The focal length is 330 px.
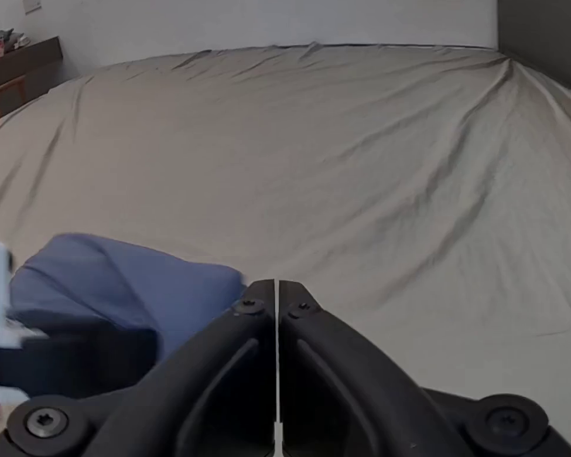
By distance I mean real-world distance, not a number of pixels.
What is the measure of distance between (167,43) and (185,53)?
0.108m

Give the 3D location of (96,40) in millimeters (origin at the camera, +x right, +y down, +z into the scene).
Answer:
(-1017, -933, 1362)

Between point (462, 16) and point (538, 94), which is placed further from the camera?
point (462, 16)

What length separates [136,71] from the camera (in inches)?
46.97

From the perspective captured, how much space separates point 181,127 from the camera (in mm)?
662

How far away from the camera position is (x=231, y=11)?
1189 millimetres

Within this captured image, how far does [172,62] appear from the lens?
3.981 feet

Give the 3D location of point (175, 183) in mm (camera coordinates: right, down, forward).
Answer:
(-168, -64, 491)

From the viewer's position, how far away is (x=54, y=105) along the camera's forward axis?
0.945 meters

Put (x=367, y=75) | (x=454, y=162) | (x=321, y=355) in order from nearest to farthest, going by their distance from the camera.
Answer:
1. (x=321, y=355)
2. (x=454, y=162)
3. (x=367, y=75)

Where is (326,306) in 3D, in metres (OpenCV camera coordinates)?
(0.037, 0.073, 0.305)

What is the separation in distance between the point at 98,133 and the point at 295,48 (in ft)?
2.884

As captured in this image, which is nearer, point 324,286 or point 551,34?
point 324,286

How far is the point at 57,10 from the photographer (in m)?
1.264

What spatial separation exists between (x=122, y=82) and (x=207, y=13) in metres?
0.505

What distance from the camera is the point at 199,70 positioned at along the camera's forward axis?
3.519ft

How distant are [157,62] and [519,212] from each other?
1.453 m

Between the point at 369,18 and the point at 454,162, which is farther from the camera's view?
the point at 369,18

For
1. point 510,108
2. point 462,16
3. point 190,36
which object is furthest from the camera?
point 190,36

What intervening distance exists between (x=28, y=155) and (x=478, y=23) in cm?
163.5

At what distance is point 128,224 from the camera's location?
42.0 centimetres

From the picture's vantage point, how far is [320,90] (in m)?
0.759

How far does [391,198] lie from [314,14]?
1.109 meters
